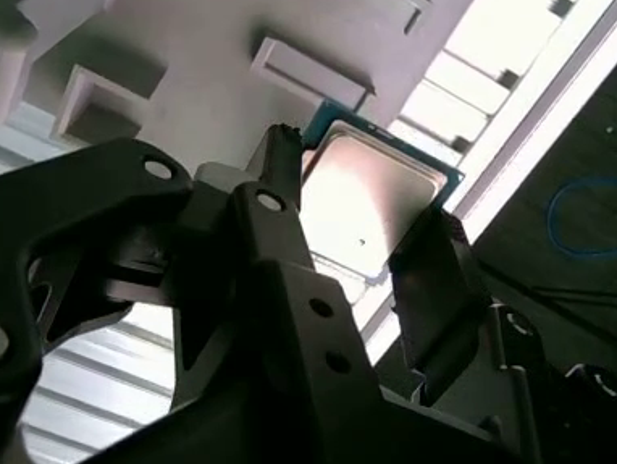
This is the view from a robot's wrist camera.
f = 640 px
**Question:** Assess if the point at 407,178 is at a larger distance from the camera than the point at 188,89.
**Answer:** No.

**Question:** From this vantage point, how far off is the point at 207,42?
**Answer:** 11.7 inches.

**Question:** What's the range from the camera to the point at 70,201?
**Answer:** 3.6 inches.

